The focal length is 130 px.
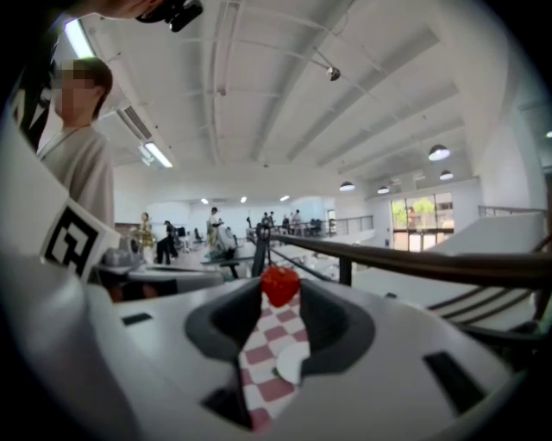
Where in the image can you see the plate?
(291, 366)

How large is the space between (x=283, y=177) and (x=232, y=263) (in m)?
4.13

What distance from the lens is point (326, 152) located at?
4524 mm

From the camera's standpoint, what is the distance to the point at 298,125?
3.24 meters

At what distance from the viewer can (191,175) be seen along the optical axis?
159.62 inches

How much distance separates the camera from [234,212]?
16.650 ft

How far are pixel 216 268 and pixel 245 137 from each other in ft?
11.93

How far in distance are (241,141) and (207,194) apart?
7.129ft

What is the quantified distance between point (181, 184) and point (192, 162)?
91.1 centimetres

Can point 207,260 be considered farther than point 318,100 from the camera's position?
No

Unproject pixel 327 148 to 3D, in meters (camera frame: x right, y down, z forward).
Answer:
(1.772, -2.538, 4.294)

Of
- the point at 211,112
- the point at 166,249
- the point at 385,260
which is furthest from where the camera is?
the point at 166,249

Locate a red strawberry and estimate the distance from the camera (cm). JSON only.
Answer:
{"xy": [279, 285], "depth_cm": 9.7}

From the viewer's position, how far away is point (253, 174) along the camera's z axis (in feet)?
15.30

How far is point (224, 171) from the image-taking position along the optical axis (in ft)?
14.44

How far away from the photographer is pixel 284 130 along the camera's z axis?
3382 millimetres

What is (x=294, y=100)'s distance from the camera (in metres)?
2.17

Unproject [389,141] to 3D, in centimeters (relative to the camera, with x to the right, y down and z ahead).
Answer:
(378.6, -260.3, 326.8)

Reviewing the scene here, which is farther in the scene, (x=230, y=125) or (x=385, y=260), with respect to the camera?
(x=230, y=125)
